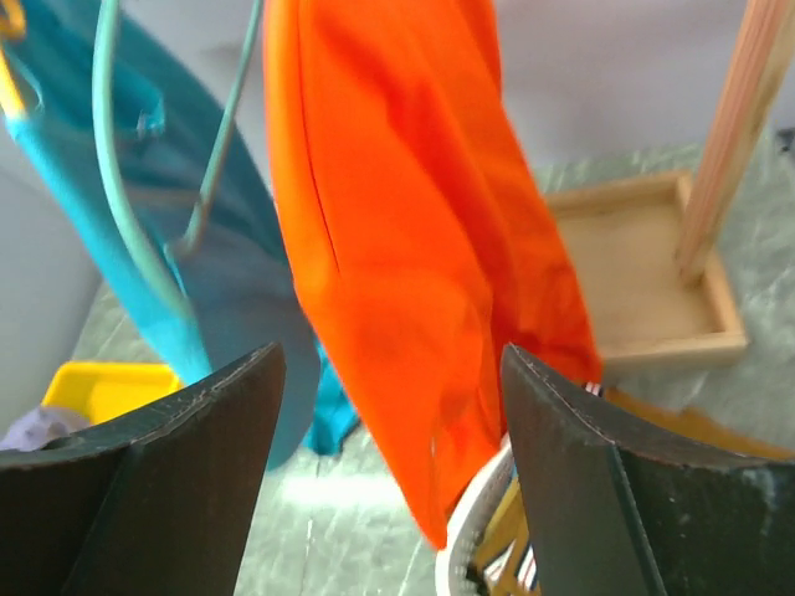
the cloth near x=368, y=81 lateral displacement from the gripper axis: 12 mm to the left
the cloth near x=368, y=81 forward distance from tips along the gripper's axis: 121 mm
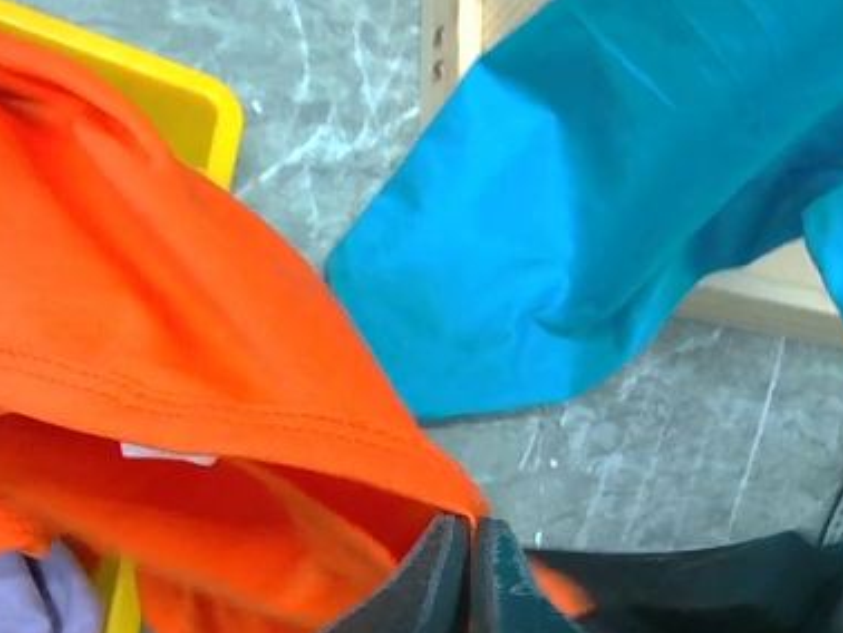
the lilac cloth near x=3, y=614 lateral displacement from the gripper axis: 184 mm to the left
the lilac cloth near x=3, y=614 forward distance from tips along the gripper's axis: 68 mm
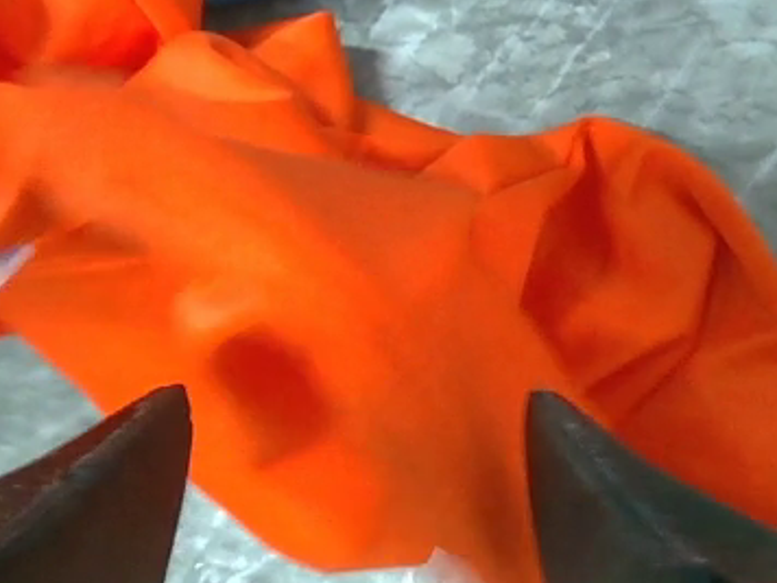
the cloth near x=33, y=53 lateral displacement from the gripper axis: 102 mm to the left
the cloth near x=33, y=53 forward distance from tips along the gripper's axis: 143 mm
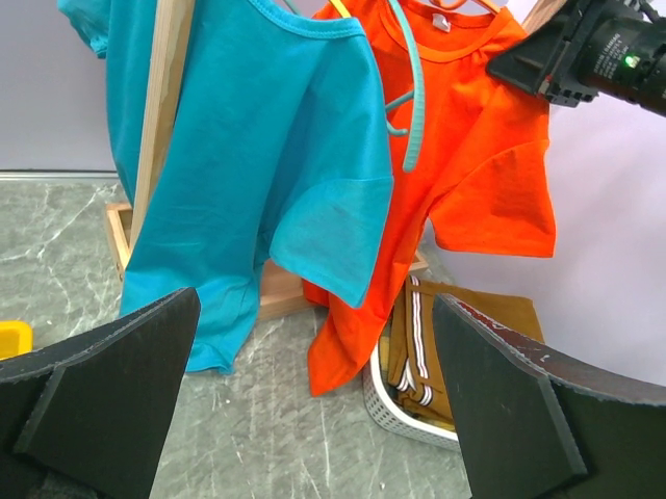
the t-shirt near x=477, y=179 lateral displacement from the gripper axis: 159 mm to the right
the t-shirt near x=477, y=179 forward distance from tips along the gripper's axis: 260 mm
